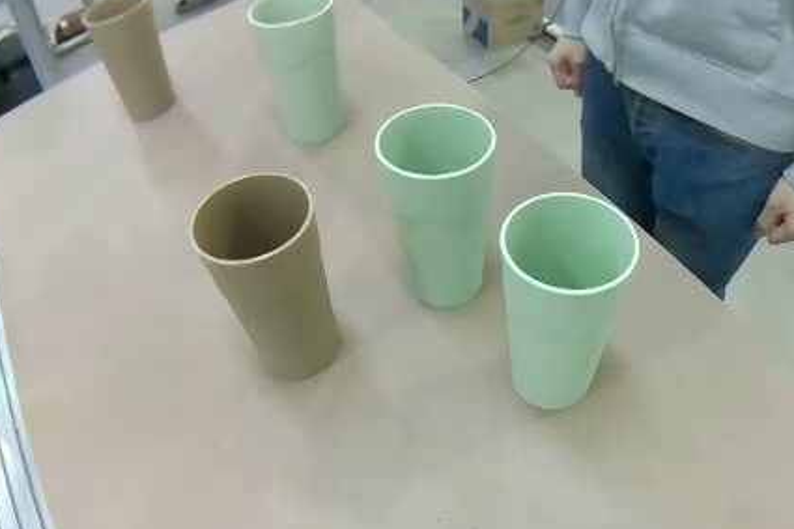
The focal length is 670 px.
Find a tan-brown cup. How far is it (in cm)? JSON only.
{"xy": [281, 324], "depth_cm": 47.2}
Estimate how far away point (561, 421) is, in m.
0.524
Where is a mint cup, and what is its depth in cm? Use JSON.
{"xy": [570, 249], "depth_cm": 46.4}
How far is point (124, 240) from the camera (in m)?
0.639
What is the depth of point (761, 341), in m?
0.564
